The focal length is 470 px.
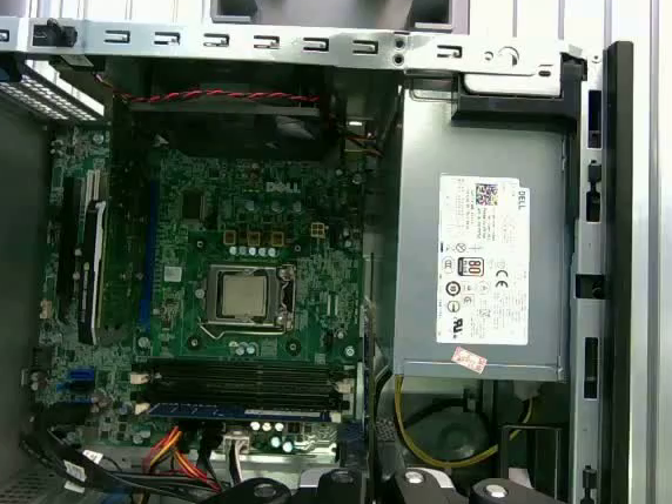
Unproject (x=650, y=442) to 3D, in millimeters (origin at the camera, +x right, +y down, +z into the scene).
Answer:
(140, 85, 207)

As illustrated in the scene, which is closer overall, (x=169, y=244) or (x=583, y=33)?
(x=169, y=244)

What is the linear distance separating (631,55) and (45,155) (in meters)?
0.385

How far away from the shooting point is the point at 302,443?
0.349 metres

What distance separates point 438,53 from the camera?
20.6 centimetres

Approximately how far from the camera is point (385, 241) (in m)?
0.276

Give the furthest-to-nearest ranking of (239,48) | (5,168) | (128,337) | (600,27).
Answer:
(600,27), (128,337), (5,168), (239,48)

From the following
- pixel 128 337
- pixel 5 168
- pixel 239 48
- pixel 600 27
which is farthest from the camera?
pixel 600 27

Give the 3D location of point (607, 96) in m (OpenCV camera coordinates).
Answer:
(0.124, -0.071, 0.211)

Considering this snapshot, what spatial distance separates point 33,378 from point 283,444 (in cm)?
19.0

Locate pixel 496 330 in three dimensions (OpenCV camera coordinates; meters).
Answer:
(0.074, 0.036, 0.214)

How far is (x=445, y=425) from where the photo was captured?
36.3 centimetres

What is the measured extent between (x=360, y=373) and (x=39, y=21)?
11.20 inches

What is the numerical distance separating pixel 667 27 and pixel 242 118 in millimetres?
370

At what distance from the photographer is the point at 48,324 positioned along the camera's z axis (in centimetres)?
35.1

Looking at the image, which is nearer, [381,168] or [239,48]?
[239,48]

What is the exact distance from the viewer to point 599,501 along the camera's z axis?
202 millimetres

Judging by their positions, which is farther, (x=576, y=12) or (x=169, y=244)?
(x=576, y=12)

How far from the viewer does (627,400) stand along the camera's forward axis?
0.196 m

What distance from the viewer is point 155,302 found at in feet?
1.161

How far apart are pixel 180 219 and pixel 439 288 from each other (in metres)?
0.223

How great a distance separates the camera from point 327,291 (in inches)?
14.02

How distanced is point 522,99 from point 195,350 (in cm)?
27.9
